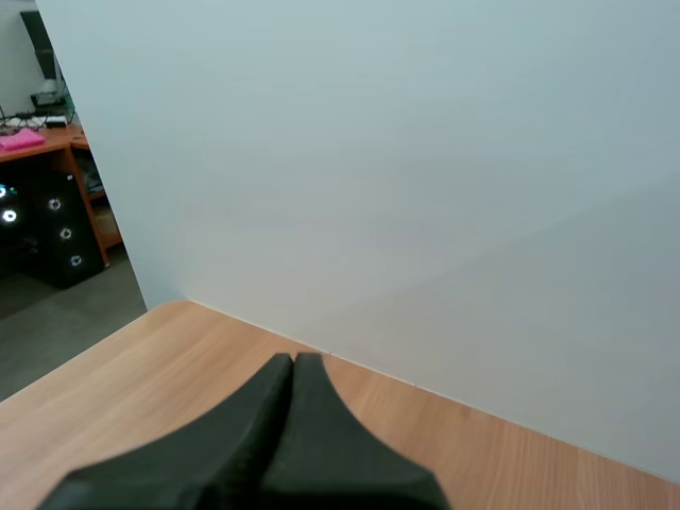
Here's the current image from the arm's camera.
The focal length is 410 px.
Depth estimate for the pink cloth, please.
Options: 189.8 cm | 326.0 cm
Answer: 189.8 cm
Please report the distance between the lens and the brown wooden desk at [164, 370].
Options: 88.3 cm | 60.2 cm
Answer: 60.2 cm
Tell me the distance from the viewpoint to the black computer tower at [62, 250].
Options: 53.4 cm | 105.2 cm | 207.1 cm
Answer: 207.1 cm
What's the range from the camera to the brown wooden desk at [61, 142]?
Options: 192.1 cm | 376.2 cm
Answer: 192.1 cm
